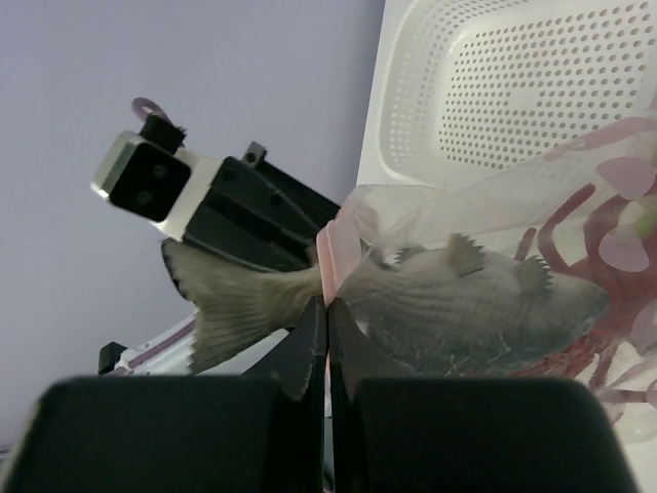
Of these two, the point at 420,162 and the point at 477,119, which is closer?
the point at 477,119

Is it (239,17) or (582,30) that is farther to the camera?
(239,17)

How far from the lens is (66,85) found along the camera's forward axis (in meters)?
0.588

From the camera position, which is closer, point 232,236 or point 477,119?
point 232,236

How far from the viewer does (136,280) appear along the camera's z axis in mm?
715

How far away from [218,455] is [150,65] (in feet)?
2.381

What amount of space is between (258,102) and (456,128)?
356mm

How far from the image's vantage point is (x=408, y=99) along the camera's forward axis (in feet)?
1.964

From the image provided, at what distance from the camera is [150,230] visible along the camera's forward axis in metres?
0.699

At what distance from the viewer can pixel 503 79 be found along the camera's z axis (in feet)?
1.602

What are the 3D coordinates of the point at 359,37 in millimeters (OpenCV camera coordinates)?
(52, -408, 764)

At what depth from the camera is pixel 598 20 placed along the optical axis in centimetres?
38.7

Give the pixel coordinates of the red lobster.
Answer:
[559,362]

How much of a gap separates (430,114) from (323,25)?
0.289 metres

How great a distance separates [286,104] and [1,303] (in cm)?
57.8

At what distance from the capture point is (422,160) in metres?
0.602

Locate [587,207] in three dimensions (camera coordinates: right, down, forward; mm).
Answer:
(160, -27, 250)

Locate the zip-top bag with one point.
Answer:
(493, 196)

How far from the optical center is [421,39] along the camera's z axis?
554 millimetres
